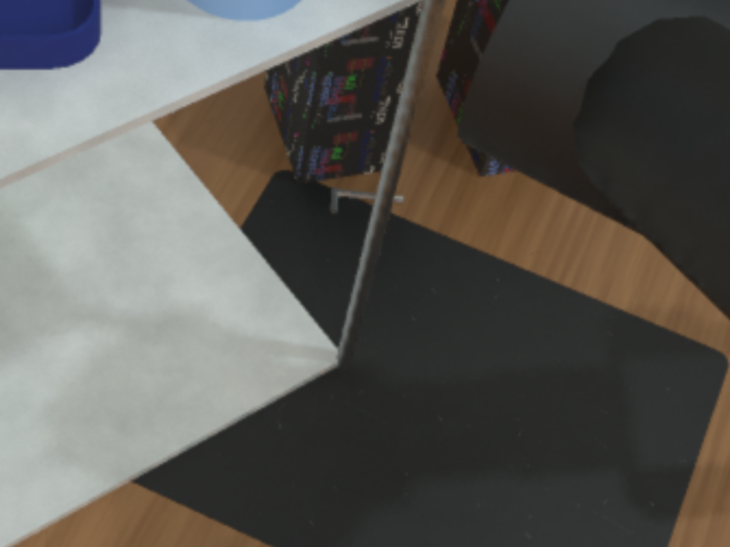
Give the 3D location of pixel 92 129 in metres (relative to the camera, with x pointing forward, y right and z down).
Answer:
(0.521, -0.105, -0.055)

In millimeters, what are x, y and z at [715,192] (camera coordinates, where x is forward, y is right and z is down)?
(424, 107, -24)

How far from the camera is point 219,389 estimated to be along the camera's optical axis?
2.656ft

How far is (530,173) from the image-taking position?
0.559 m

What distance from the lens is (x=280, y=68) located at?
36.03 inches

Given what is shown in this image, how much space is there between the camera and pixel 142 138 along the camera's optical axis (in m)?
0.916

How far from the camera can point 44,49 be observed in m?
0.527

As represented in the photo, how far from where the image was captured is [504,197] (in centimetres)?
94.0

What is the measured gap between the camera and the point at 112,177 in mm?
893

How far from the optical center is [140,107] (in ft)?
1.742

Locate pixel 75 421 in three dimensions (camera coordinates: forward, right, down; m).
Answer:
(0.782, -0.172, 0.087)

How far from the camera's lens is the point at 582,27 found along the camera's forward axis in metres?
0.520
